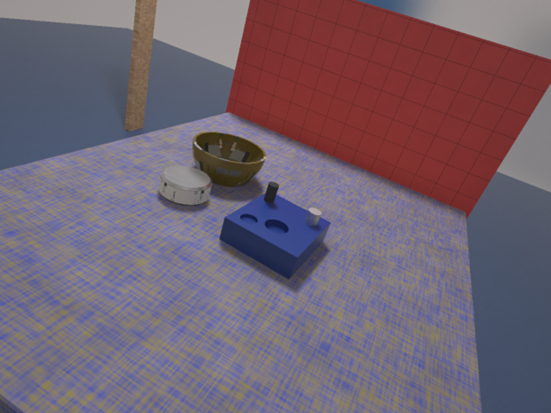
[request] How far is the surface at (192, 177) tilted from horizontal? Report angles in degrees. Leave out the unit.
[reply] 0
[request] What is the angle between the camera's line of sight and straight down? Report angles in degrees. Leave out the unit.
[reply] 62
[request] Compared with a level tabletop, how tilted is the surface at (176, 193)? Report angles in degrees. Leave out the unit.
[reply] 89
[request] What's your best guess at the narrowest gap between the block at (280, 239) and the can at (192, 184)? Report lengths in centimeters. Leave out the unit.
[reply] 7.6
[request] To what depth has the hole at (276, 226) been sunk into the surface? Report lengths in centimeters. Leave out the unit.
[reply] 1.1
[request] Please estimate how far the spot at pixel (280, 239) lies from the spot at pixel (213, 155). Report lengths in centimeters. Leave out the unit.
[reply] 22.7
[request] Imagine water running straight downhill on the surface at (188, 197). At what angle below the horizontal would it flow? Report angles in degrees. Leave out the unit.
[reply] 90
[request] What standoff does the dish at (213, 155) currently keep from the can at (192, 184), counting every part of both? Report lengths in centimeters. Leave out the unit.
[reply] 1.7
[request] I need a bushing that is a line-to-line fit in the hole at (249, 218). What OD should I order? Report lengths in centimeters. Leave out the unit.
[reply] 2.7
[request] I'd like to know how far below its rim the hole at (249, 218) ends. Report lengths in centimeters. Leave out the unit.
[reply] 0.6
